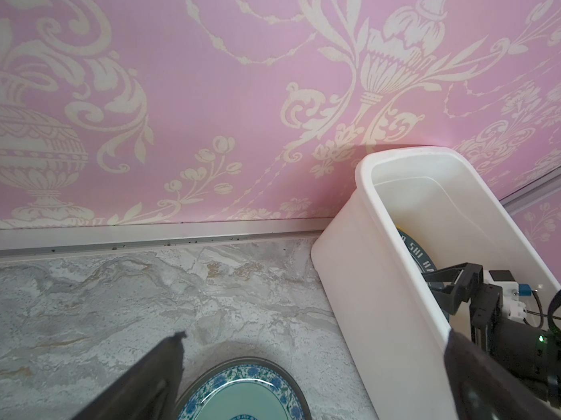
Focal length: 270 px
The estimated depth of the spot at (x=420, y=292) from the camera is 22.1 centimetres.
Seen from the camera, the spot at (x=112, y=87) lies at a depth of 20.8 centimetres.
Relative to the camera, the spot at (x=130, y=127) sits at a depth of 24.1 centimetres.
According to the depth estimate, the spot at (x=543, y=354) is 21.6 centimetres from the camera.
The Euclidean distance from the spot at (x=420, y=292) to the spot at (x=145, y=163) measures 28.0 centimetres.
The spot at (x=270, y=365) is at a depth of 31.0 centimetres.
